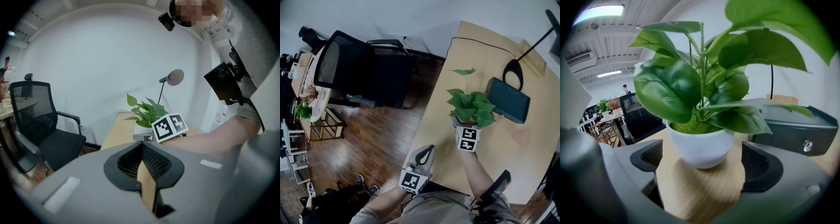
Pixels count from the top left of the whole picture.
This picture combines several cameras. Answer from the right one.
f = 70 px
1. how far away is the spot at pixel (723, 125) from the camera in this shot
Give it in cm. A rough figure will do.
9 cm
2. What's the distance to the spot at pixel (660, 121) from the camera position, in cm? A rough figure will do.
88 cm
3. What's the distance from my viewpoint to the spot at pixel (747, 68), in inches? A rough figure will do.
16 in
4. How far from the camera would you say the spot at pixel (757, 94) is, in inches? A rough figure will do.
16 in
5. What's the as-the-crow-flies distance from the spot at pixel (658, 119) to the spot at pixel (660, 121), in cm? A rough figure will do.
4 cm
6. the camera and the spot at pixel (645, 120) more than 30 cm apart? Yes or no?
yes
